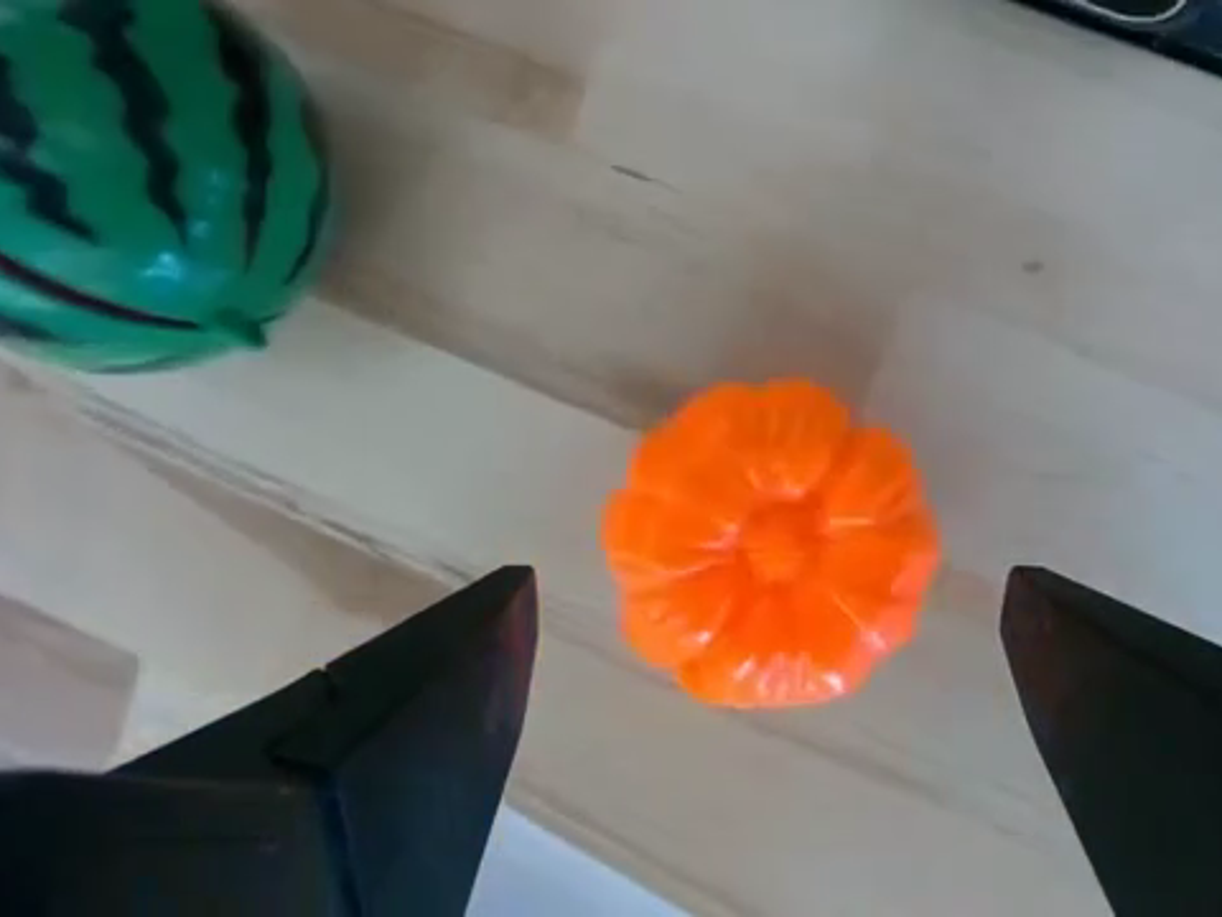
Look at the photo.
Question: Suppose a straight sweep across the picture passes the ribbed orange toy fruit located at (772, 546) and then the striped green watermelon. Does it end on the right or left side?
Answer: left

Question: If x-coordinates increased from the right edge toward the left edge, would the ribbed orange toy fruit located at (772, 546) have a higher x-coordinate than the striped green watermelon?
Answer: no

